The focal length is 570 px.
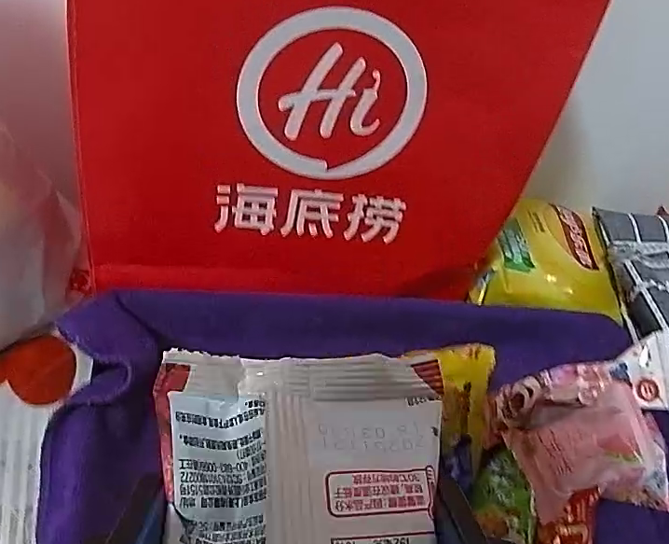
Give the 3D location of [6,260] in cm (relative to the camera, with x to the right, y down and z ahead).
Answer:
(-16.4, -1.0, 25.4)

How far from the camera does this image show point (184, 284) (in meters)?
0.299

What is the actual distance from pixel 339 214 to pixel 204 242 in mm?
70

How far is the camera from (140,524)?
0.089 metres

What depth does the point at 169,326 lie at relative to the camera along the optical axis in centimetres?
29.7

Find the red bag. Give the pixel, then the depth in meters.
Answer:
(327, 68), 0.233 meters

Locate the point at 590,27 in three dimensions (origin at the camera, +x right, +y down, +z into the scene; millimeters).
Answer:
(117, -114, 228)

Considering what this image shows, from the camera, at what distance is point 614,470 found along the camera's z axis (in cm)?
23.9

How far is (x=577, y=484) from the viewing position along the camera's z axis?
24.2cm

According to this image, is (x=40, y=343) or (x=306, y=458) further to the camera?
(x=40, y=343)

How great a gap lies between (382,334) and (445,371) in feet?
0.221

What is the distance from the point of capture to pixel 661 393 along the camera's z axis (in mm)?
255

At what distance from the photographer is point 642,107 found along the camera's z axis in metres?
0.428

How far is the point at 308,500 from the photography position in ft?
0.330

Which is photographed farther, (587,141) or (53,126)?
(587,141)

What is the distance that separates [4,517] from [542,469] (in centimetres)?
25.7

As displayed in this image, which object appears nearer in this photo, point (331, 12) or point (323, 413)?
point (323, 413)

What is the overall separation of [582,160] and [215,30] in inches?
13.89
